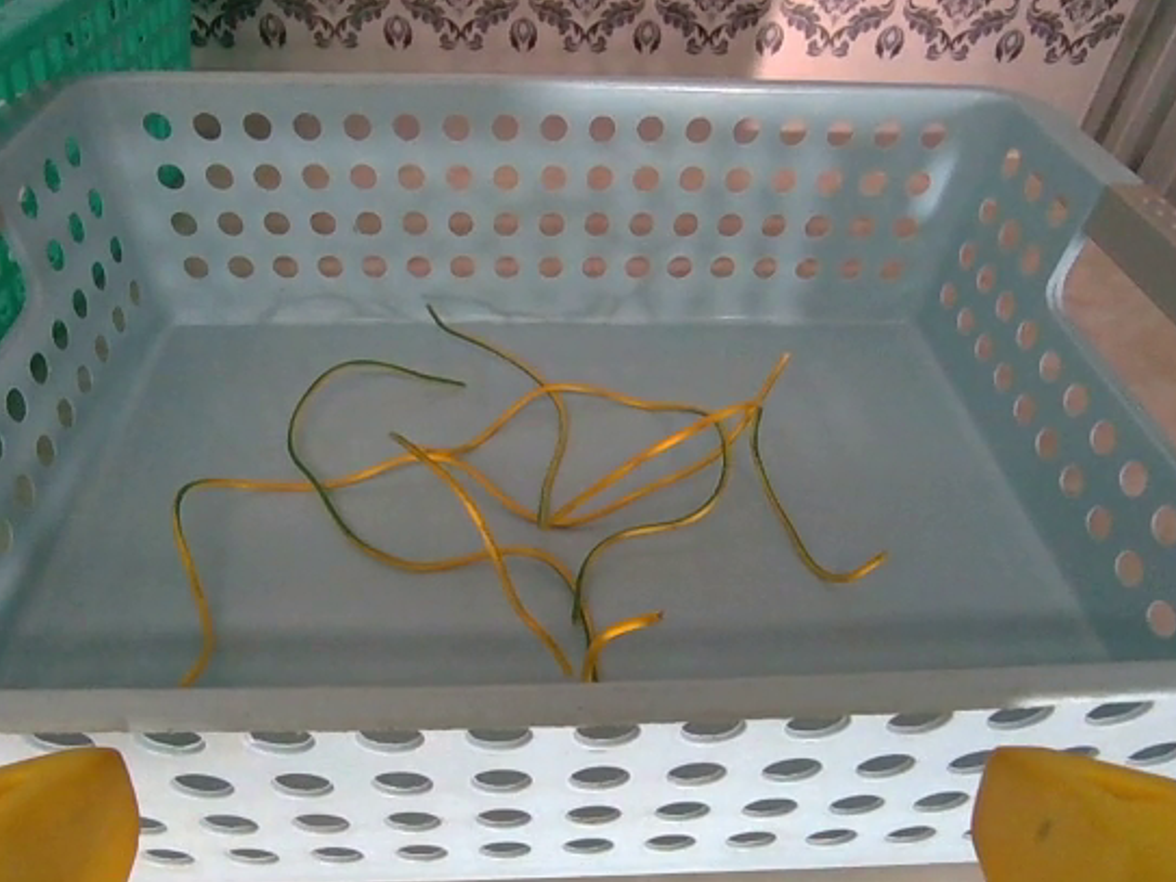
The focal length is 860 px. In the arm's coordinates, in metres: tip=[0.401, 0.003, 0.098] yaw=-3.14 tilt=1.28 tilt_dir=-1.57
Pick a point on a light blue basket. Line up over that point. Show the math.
Light blue basket: at (512, 701)
Where the gripper would land: below the picture
Offset right in the picture: about -0.006 m
Offset up in the picture: about 0.014 m
Picture right, in the arm's axes = (cos(yaw), sin(yaw)) = (cos(-3.14), sin(-3.14)) = (-1.000, -0.002)
Picture up, in the arm's axes = (-sin(yaw), cos(yaw)) = (0.002, -1.000)
Move = offset right * picture right + offset up * picture up = -0.006 * (-1.000, -0.002) + 0.014 * (0.002, -1.000) = (0.006, -0.014) m
New position = tip + move = (0.401, 0.003) + (0.006, -0.014) = (0.407, -0.011) m
Length of the move = sqrt(0.006^2 + (-0.014)^2) = 0.015 m
Lined up already (within 0.02 m)? 0.015 < 0.02, so yes
